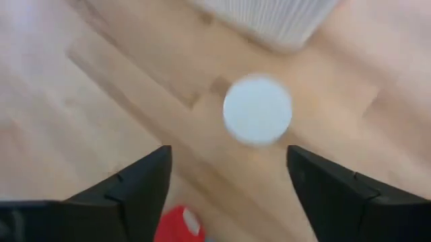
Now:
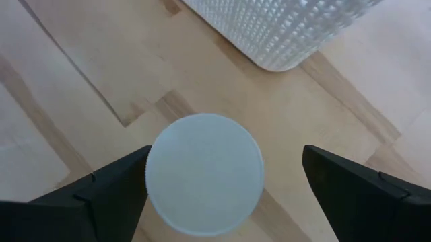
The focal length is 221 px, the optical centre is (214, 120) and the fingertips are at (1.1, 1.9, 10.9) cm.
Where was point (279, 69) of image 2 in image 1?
[295, 46]
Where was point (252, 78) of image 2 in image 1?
[274, 60]
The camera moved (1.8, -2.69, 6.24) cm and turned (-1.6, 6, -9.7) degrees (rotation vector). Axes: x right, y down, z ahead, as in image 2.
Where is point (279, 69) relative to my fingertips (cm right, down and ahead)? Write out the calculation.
Same point in image 1: (295, 46)
Lens distortion: small, but the point shifts too little to triangulate reliably
Depth by eye ≈ 15.2 cm
Right of the camera = (x − centre x) × depth / focal length = (279 − 214) × 15.2 / 221 = 4.5 cm
Down from the camera = (y − centre y) × depth / focal length = (69 − 120) × 15.2 / 221 = -3.5 cm
Offset = (right, down, depth) − fingertips = (4.5, -3.5, 15.2) − (1.1, 1.9, 10.9) = (3.4, -5.4, 4.3) cm
Would the fingertips close on that exact spot? no
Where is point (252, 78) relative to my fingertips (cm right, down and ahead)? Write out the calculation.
Same point in image 1: (274, 60)
Lens distortion: small, but the point shifts too little to triangulate reliably
Depth by eye ≈ 16.0 cm
Right of the camera = (x − centre x) × depth / focal length = (252 − 214) × 16.0 / 221 = 2.8 cm
Down from the camera = (y − centre y) × depth / focal length = (78 − 120) × 16.0 / 221 = -3.0 cm
Offset = (right, down, depth) − fingertips = (2.8, -3.0, 16.0) − (1.1, 1.9, 10.9) = (1.7, -4.9, 5.1) cm
Would the fingertips close on that exact spot? no
